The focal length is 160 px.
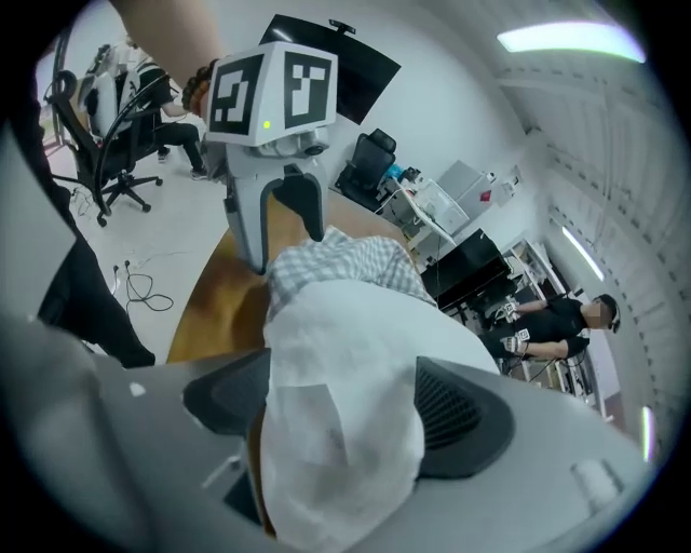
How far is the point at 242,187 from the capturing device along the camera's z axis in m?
0.109

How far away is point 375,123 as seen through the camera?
1371mm

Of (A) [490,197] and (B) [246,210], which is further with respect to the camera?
(A) [490,197]

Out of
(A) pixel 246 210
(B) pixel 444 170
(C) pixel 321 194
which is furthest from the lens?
(B) pixel 444 170

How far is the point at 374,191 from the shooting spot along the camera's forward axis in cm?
172.3

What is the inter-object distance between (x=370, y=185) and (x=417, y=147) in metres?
0.704

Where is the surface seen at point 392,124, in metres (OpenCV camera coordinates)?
(0.510, -1.527, 1.366)

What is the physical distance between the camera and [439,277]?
4.763ft

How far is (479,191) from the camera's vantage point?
1.397m

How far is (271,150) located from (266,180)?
0.027m

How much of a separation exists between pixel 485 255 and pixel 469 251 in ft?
0.508

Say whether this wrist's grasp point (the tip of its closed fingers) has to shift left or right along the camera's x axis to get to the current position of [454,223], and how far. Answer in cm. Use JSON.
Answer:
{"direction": "right", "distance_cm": 96.9}

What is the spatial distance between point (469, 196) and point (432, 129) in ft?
2.737

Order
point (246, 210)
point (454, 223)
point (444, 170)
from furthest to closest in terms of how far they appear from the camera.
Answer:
point (444, 170), point (454, 223), point (246, 210)

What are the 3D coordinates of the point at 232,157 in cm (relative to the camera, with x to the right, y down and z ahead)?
(-8.5, -8.8, 9.9)

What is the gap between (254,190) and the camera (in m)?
0.119

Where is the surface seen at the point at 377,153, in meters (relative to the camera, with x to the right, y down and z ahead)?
(0.346, -1.199, 1.483)

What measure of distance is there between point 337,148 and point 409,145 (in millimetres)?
800

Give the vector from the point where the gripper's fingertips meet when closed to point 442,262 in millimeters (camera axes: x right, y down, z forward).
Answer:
(959, -129, 1363)

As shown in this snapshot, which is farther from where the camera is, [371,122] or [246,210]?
[371,122]

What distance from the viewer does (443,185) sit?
1667mm

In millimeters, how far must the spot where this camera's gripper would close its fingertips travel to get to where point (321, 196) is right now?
172

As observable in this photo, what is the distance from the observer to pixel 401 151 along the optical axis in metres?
1.565

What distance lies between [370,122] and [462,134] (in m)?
1.068

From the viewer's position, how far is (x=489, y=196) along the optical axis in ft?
4.670

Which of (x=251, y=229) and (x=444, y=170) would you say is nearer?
(x=251, y=229)
